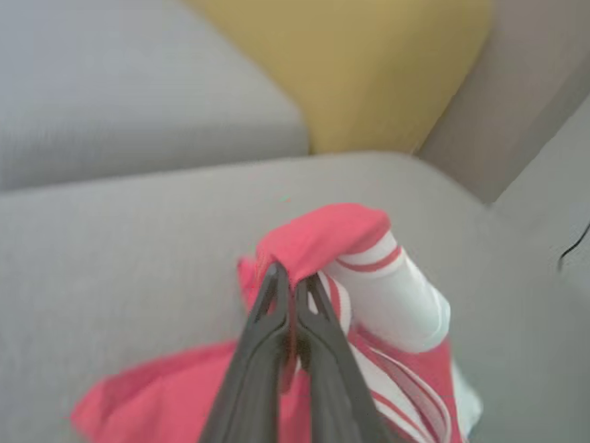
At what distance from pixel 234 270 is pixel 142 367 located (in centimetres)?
11.5

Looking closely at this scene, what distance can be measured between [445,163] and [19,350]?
0.920m

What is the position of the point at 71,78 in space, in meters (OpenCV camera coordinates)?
(-0.358, -0.229, 0.522)

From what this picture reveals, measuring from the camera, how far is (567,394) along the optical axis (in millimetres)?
332

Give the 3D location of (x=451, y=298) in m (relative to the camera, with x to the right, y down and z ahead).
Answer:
(0.183, 0.090, 0.378)

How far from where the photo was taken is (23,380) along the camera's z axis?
0.615 ft

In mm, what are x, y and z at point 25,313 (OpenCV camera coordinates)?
(-191, 64, 219)

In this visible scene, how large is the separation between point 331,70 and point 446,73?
0.251 metres

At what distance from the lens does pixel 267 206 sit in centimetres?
40.1

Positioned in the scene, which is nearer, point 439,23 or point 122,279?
point 122,279

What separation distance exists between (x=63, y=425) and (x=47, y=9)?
2.935 ft

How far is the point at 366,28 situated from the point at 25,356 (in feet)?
2.291

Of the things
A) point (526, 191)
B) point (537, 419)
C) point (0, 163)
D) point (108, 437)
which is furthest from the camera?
point (526, 191)

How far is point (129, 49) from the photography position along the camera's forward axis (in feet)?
2.206

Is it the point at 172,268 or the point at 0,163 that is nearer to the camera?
the point at 172,268

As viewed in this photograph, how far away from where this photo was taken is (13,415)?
0.172 m

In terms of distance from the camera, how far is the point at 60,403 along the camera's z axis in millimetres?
184

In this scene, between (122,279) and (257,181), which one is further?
(257,181)

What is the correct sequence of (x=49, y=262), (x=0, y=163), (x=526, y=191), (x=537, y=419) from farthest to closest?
(x=526, y=191) > (x=0, y=163) > (x=537, y=419) > (x=49, y=262)

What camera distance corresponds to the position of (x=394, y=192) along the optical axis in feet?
1.799

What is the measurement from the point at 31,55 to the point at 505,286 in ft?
2.717

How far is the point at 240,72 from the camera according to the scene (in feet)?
2.581

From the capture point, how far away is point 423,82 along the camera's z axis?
0.698 m
